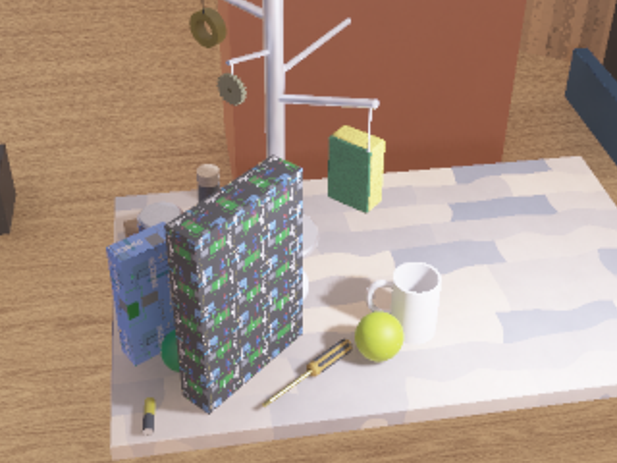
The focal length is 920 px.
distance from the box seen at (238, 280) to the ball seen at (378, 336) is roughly 0.22 metres
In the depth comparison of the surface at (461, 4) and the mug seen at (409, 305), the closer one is the mug seen at (409, 305).
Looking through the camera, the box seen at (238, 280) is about 1.12 metres away.
